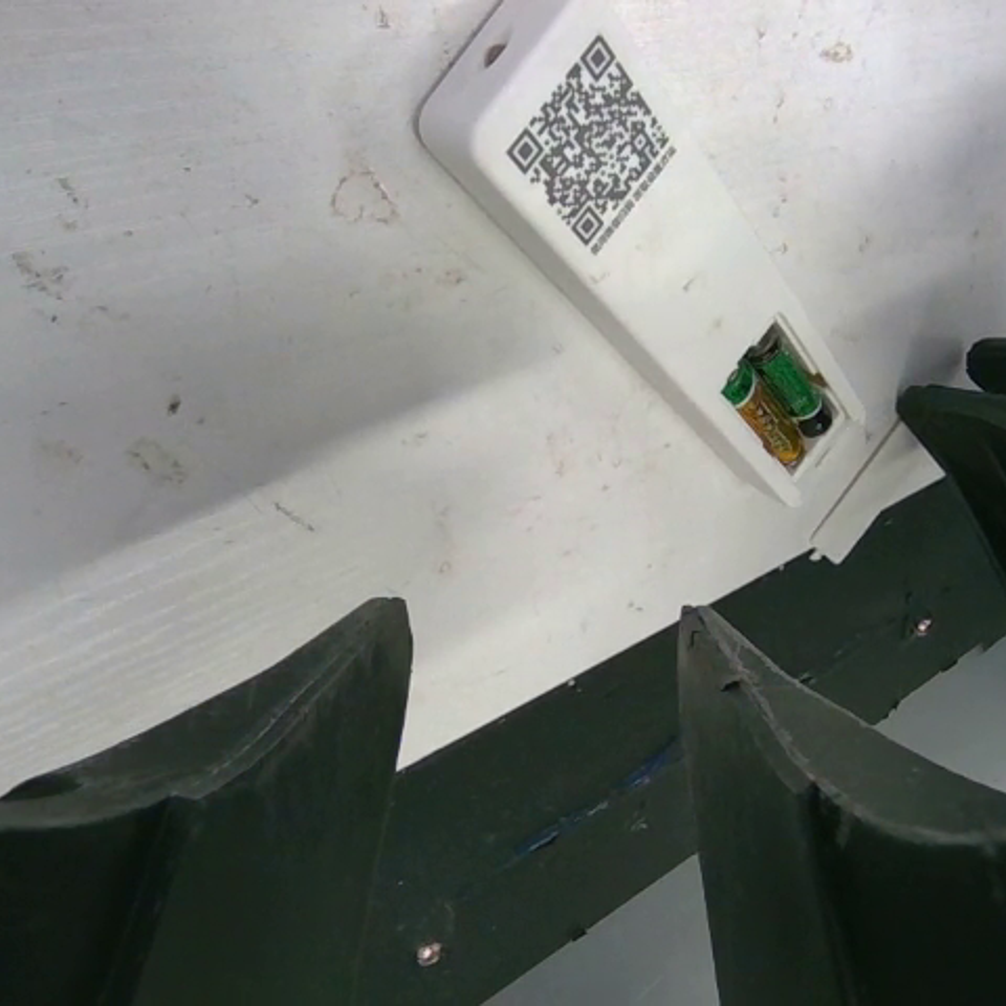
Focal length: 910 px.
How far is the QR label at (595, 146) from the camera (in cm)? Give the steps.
True span ≈ 2.5 cm
Edge pixels: (549, 205), (638, 93)
Apparent span = sqrt((638 - 549)^2 + (205 - 93)^2) = 143 px
Distance = focal length * true span / apparent span = 910 * 2.5 / 143 = 15.9 cm
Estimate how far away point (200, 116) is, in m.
0.14
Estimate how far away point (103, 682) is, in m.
0.17
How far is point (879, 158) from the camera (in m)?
0.24
